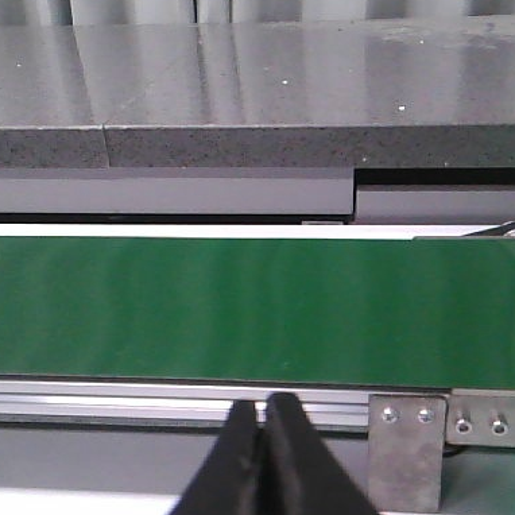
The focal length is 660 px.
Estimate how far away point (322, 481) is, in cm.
8.4
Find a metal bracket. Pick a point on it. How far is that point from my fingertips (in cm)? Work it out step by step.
Where the fingertips would meet: at (275, 448), depth ≈ 11.7 cm
Metal bracket: at (405, 423), depth ≈ 29.9 cm
Ahead = object depth - fingertip depth = 29.9 - 11.7 = 18.2 cm
Right of the fingertips ≈ 6.3 cm
Down from the fingertips ≈ 3.9 cm
Total distance = √(ahead² + right² + down²) = √(18.2² + 6.3² + 3.9²) = 19.7 cm
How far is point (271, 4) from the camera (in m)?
1.191
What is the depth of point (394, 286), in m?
0.375
